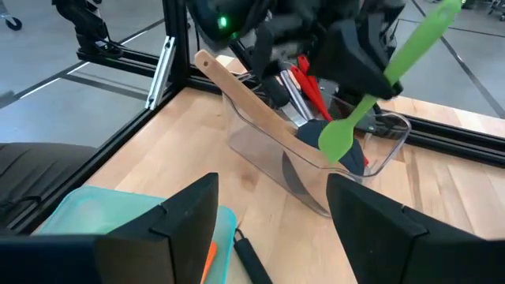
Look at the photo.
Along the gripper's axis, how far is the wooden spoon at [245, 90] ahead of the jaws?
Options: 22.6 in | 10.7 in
10.7 in

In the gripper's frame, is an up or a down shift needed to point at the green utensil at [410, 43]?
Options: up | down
up

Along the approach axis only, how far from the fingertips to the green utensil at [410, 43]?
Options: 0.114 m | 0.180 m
0.114 m

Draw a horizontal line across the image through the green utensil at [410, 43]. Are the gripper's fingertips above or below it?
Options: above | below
below

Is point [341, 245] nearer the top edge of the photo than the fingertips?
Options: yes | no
no

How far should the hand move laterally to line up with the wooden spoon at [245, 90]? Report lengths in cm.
Left by 2.0 cm

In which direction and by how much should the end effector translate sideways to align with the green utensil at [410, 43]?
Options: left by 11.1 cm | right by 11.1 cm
right by 11.1 cm

